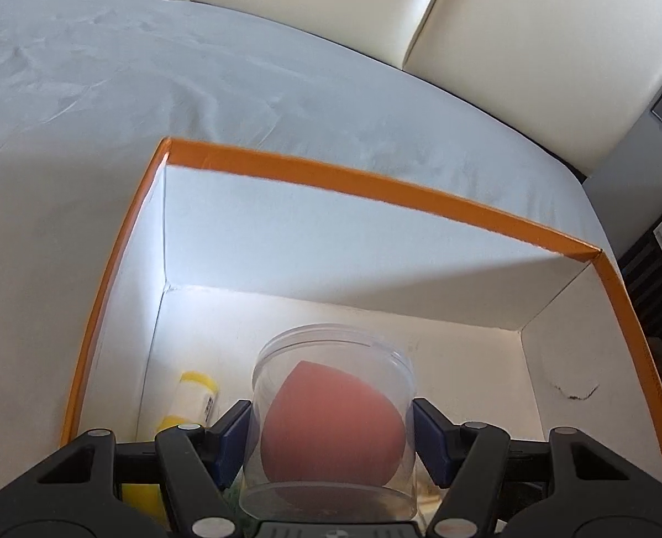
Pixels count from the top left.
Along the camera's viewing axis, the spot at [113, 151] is 345 mm out.
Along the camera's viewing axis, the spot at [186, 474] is 72 mm out.
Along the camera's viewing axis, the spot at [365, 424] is 113 mm out.
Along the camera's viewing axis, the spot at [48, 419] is 182 mm out.
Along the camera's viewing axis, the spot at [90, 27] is 543 mm out.
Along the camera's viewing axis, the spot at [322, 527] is 58 mm out.
